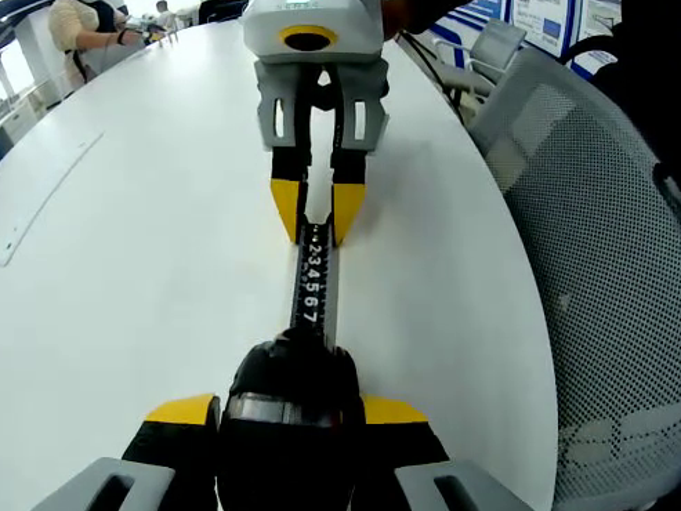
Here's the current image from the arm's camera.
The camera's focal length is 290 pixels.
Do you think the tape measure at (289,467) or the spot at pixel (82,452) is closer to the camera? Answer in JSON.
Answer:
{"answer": "tape measure at (289,467)"}
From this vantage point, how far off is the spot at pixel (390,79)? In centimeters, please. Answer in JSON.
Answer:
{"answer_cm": 44.9}
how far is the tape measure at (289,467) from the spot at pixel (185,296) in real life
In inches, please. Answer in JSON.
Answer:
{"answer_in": 6.3}
